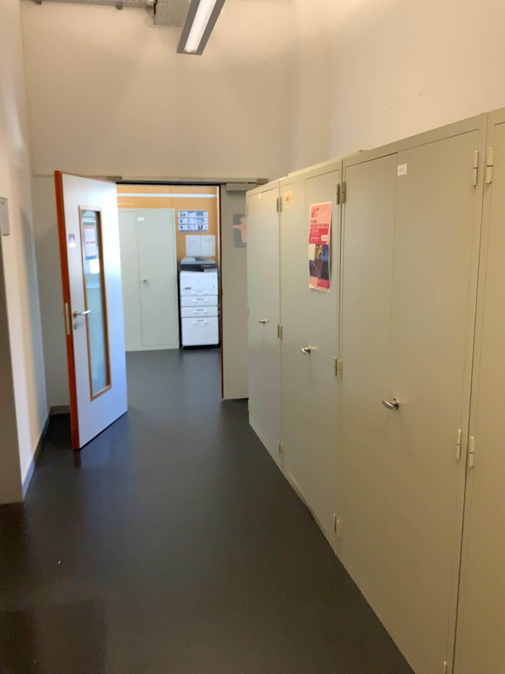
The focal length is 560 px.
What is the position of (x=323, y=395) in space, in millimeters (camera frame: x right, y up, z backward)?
(371, -336, -2895)

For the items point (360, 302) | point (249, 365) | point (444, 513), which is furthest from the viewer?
point (249, 365)

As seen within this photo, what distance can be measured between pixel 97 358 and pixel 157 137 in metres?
2.02

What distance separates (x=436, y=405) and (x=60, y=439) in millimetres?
3219

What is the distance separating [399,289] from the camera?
2.03m

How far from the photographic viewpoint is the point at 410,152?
73.9 inches

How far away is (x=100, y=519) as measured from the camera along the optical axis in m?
3.13

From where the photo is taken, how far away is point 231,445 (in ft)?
13.9

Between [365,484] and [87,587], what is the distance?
1340mm

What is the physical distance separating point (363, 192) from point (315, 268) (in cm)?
67

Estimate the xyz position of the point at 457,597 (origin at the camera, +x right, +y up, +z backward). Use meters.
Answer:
(0.63, -0.82, -1.73)

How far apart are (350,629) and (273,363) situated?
1986 millimetres

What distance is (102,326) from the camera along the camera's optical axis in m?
4.61

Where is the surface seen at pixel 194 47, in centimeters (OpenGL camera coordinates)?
(-38, 191, -380)

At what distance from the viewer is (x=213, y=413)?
497 cm

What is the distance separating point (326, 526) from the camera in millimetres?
2941

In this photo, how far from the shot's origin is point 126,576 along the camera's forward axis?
2619mm

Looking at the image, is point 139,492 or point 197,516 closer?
point 197,516

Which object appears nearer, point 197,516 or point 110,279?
point 197,516

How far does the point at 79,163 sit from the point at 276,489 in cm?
313

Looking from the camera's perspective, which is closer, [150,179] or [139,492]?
[139,492]

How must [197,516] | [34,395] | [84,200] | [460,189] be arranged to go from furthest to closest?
1. [84,200]
2. [34,395]
3. [197,516]
4. [460,189]

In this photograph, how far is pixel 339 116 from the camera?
4.47 metres
